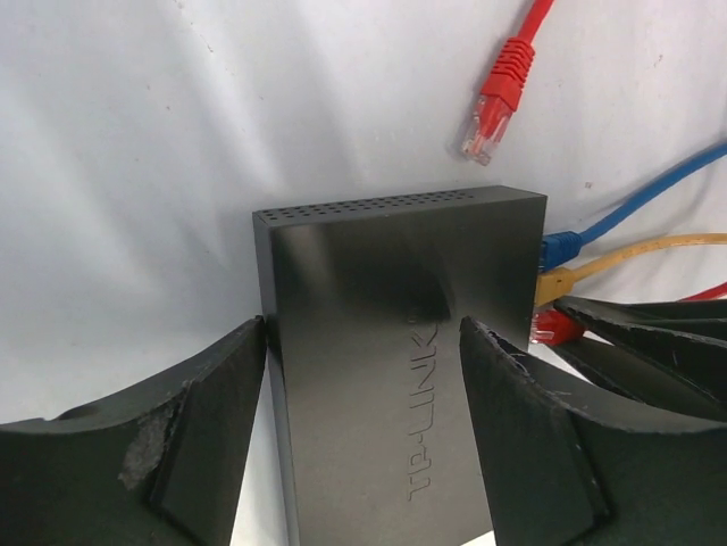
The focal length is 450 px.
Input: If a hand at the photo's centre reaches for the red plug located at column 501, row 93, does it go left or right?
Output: right
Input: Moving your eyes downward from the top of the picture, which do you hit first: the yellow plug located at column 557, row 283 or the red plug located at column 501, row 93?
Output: the red plug
